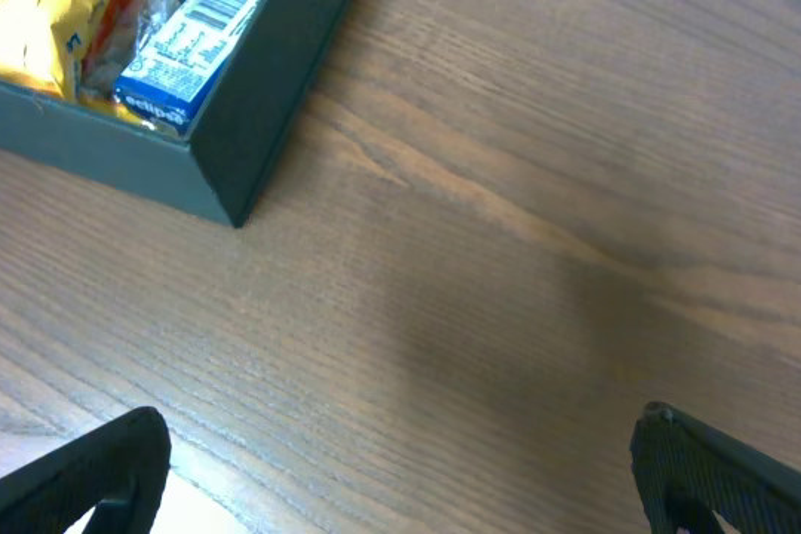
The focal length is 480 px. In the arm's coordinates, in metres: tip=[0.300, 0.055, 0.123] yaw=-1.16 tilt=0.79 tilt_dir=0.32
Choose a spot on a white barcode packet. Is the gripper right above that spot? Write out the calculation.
White barcode packet: at (165, 82)
Going straight down, the gripper lands at: (370, 442)
Offset right in the image ≈ -0.090 m
Offset up in the image ≈ 0.137 m
Image right, in the arm's axes = (cos(yaw), sin(yaw)) = (cos(-1.16), sin(-1.16)) = (0.399, -0.917)
Image up, in the arm's axes = (-sin(yaw), cos(yaw)) = (0.917, 0.399)
Move = offset right × image right + offset up × image up = -0.090 × (0.399, -0.917) + 0.137 × (0.917, 0.399) = (0.090, 0.137) m
Goal = tip + move = (0.300, 0.055) + (0.090, 0.137) = (0.390, 0.192) m
Distance to move = √(0.090² + 0.137²) = 0.164 m
Lined up (within 0.02 m)? 0.164 ≥ 0.02, so no
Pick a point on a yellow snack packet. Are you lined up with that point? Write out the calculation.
Yellow snack packet: at (20, 42)
Going straight down, the gripper lands at: (370, 442)
Offset right in the image ≈ -0.145 m
Offset up in the image ≈ 0.146 m
Image right, in the arm's axes = (cos(yaw), sin(yaw)) = (cos(-1.16), sin(-1.16)) = (0.399, -0.917)
Image up, in the arm's axes = (-sin(yaw), cos(yaw)) = (0.917, 0.399)
Move = offset right × image right + offset up × image up = -0.145 × (0.399, -0.917) + 0.146 × (0.917, 0.399) = (0.076, 0.191) m
Goal = tip + move = (0.300, 0.055) + (0.076, 0.191) = (0.376, 0.246) m
Distance to move = √(0.076² + 0.191²) = 0.206 m
Lined up (within 0.02 m)? 0.206 ≥ 0.02, so no
